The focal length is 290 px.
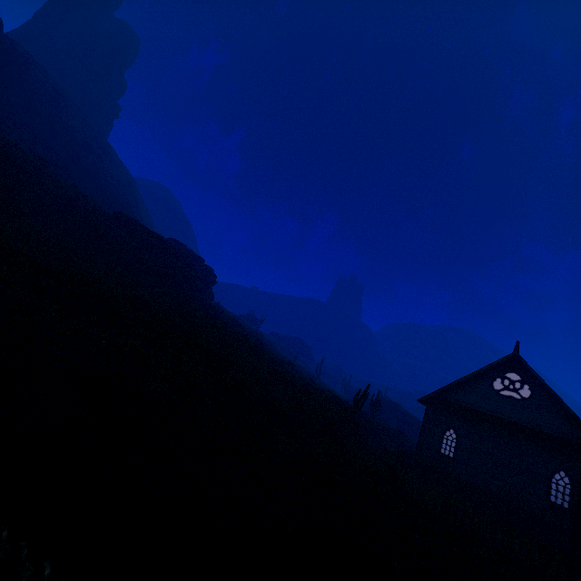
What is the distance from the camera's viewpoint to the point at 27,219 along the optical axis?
21.0 meters

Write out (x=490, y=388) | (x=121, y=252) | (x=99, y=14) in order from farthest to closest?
(x=99, y=14) > (x=121, y=252) > (x=490, y=388)

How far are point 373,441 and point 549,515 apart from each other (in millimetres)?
12893

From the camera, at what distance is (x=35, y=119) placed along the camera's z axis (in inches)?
1506

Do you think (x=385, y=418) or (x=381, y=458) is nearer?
(x=381, y=458)

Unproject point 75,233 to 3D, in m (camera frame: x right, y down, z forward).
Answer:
(-17.47, -4.62, 23.64)

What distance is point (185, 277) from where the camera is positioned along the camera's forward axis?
119 feet

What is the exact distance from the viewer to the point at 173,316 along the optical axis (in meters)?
19.2

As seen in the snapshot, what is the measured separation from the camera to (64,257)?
1738 cm

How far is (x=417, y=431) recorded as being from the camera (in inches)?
1827

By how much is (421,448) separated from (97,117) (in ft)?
244

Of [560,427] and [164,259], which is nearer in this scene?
[560,427]

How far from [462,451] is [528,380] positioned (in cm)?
672

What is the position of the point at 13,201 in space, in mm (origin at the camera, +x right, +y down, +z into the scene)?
(-19661, -6275, 20594)

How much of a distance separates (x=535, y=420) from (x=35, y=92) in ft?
215

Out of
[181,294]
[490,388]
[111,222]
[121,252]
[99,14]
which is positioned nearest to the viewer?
[490,388]

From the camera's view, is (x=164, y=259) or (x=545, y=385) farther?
(x=164, y=259)

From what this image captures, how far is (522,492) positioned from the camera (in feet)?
58.7

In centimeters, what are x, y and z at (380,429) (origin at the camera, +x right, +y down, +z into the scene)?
(959, 1479, 3083)

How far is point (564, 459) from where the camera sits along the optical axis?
17.5m

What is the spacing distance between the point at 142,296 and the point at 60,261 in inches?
227

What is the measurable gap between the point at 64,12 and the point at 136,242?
55.5 m

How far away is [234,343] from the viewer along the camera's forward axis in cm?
2309
